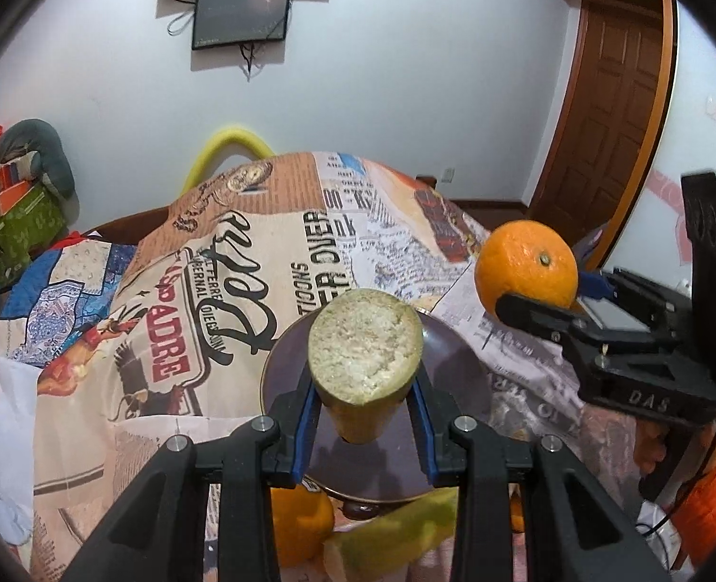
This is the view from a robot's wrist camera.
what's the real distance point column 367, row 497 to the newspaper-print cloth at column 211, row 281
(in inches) Around 11.2 in
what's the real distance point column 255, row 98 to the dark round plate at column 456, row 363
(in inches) Around 52.2 in
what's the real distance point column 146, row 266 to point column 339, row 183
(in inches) Around 15.3 in
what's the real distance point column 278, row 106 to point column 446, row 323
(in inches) Around 50.3 in
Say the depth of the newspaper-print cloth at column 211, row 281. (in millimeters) Around 321 mm
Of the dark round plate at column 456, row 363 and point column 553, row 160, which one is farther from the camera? Point column 553, row 160
